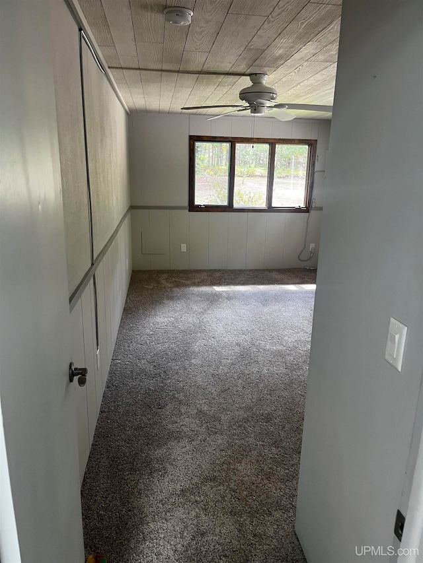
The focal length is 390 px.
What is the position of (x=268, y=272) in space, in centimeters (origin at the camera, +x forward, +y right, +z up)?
(622, 91, 15)

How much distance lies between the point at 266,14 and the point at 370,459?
203cm

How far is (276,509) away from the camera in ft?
6.08

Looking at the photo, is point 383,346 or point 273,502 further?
point 273,502

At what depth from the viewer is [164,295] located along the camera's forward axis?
4973 mm

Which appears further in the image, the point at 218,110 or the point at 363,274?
the point at 218,110

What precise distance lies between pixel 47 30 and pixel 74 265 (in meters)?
1.05

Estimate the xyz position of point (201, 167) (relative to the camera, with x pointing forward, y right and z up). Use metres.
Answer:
(5.90, -0.15, 1.74)

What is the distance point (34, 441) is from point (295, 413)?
2.09 m

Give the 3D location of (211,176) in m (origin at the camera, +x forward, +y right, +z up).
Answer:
(5.94, 0.01, 1.62)

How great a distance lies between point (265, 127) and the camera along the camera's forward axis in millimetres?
5855

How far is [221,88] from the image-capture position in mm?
3648

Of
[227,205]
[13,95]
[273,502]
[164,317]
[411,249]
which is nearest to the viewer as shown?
[13,95]

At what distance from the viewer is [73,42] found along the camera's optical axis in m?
1.89

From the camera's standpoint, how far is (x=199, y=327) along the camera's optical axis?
13.1 feet

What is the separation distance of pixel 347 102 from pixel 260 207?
4.93 m

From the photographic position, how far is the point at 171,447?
2.25m

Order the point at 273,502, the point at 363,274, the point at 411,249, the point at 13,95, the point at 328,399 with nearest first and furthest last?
the point at 13,95 < the point at 411,249 < the point at 363,274 < the point at 328,399 < the point at 273,502

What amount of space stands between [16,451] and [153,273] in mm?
5326

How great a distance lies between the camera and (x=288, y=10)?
1.87 meters

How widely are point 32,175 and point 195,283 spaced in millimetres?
4719

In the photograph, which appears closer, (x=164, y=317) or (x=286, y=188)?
(x=164, y=317)

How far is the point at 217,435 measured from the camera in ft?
7.72
